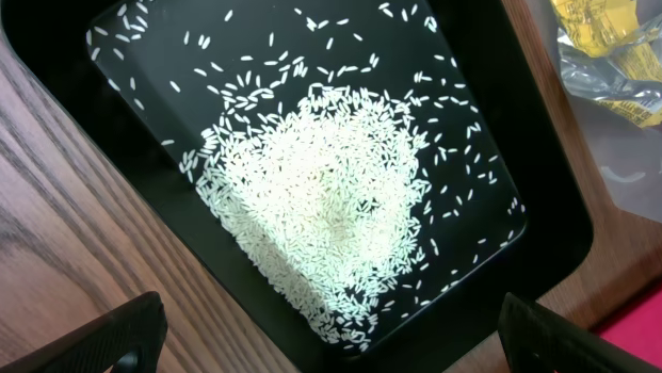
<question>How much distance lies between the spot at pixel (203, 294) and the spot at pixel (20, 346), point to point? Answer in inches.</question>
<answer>Around 3.9 in.</answer>
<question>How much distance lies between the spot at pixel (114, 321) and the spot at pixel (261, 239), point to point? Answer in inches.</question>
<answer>Around 4.9 in.</answer>
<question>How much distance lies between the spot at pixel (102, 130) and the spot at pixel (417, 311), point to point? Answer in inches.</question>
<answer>Around 8.3 in.</answer>
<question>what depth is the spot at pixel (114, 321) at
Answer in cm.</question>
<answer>Close to 7.5 cm.</answer>
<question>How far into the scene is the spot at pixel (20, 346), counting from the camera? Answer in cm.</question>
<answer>About 19.1 cm.</answer>
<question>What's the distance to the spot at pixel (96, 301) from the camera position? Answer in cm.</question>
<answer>The depth is 19.4 cm.</answer>
